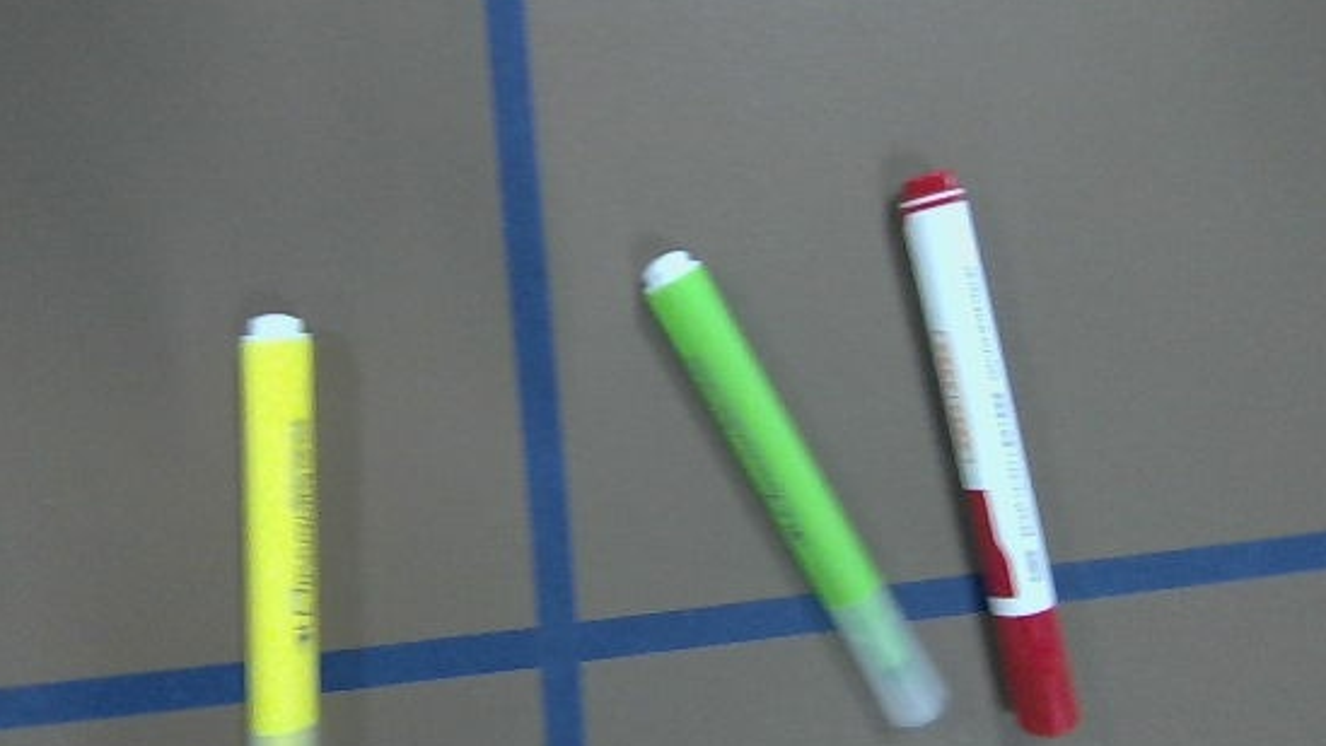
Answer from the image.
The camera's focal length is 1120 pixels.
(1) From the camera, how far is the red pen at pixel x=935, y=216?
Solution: 27.8 centimeters
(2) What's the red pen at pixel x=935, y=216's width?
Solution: 1.6 centimeters
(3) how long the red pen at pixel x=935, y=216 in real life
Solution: 14.4 centimeters
